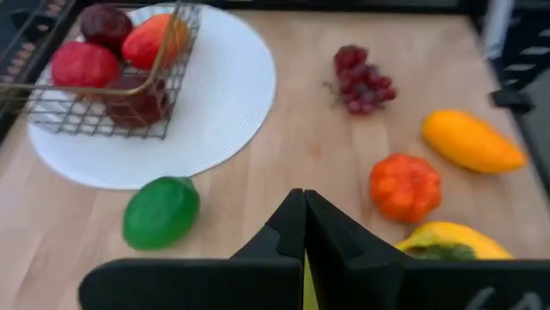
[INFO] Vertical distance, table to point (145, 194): 5.8 centimeters
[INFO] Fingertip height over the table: 21.9 centimeters
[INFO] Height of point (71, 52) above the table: 7.6 centimeters
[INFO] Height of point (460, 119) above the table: 5.1 centimeters
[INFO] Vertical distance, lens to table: 32.5 centimeters
